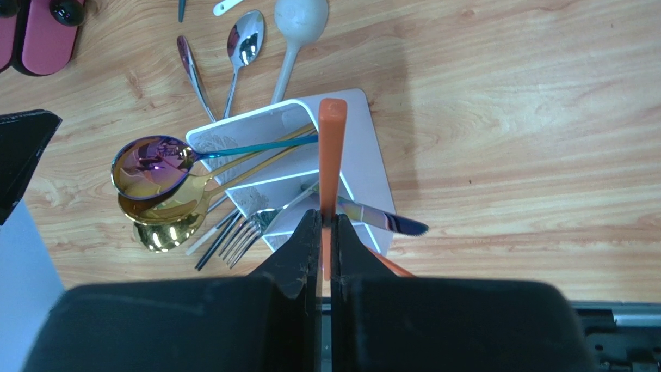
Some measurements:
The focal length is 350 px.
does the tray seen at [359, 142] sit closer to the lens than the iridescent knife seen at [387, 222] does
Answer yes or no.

no

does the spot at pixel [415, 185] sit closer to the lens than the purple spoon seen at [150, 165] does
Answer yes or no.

no

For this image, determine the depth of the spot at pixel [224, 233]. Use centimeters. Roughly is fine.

43 centimeters

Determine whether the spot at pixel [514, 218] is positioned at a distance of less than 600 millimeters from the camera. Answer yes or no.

yes

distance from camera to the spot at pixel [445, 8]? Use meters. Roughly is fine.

0.28 meters

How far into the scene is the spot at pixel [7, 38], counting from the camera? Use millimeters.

357 millimeters

